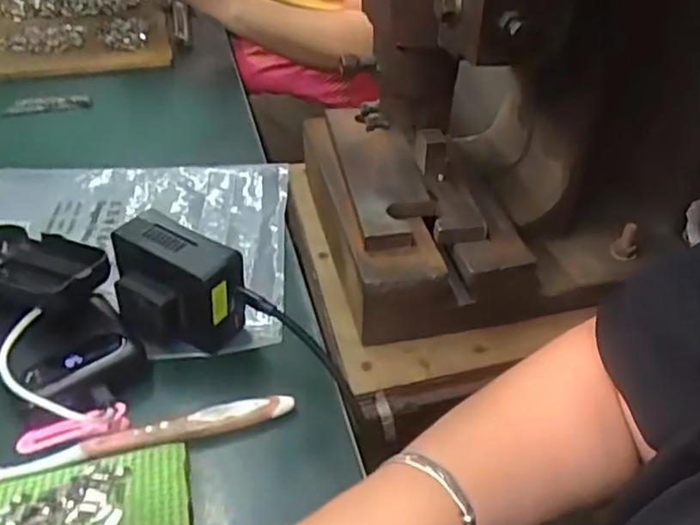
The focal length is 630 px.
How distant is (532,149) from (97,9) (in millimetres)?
786

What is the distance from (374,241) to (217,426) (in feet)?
0.504

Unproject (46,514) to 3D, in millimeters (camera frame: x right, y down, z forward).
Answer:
(-148, 125, 338)

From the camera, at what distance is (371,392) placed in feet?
1.380

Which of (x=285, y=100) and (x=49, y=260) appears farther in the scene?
(x=285, y=100)

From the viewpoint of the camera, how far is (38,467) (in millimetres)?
368

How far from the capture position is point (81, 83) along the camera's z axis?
787 mm

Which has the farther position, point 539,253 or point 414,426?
point 539,253

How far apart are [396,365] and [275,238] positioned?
0.525 feet

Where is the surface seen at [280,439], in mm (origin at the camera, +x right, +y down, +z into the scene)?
(-40, 105, 385)

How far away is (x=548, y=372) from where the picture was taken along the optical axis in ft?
1.088

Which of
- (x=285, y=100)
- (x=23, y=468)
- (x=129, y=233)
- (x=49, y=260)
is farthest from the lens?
(x=285, y=100)

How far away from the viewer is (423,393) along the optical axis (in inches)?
16.82

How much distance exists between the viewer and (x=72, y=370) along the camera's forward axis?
0.400 metres

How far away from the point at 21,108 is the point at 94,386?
491 millimetres

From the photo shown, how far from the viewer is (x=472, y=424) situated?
312 millimetres

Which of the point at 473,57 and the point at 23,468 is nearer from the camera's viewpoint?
the point at 473,57

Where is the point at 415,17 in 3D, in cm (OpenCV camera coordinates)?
(4.8, -17.7, 44.7)

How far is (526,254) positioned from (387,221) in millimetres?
103

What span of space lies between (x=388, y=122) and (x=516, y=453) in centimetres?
26.0

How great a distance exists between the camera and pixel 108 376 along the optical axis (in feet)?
1.318

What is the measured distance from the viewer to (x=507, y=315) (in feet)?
1.495

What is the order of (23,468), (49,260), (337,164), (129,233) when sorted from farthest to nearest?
(337,164), (49,260), (129,233), (23,468)
